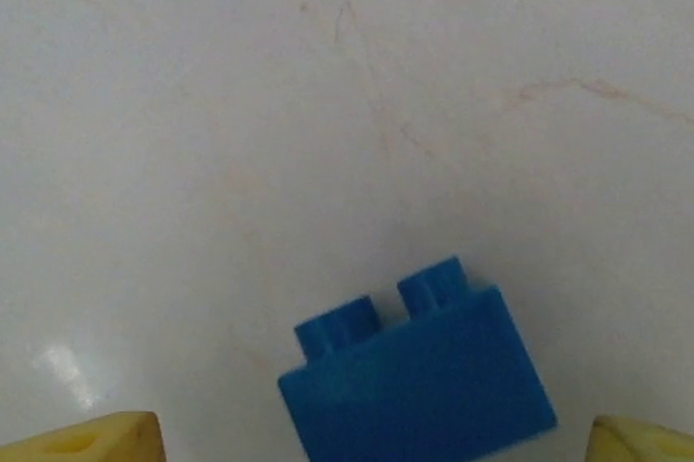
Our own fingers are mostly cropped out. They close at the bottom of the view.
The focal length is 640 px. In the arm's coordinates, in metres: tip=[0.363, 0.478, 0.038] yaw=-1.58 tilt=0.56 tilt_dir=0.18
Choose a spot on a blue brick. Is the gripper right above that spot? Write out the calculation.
Blue brick: pixel (418, 395)
Going straight down, the gripper lands at: (376, 444)
Error right in the image ≈ 0.007 m
Error up in the image ≈ 0.010 m
Image right, in the arm's axes = (cos(yaw), sin(yaw)) = (cos(-1.58), sin(-1.58)) = (-0.009, -1.000)
Image up, in the arm's axes = (-sin(yaw), cos(yaw)) = (1.000, -0.009)
Move = error right * image right + error up * image up = 0.007 * (-0.009, -1.000) + 0.010 * (1.000, -0.009) = (0.010, -0.007) m
Goal = tip + move = (0.363, 0.478) + (0.010, -0.007) = (0.373, 0.471) m
Length of the move = sqrt(0.010^2 + (-0.007)^2) = 0.012 m
Lined up (within 0.02 m)? 0.012 < 0.02, so yes
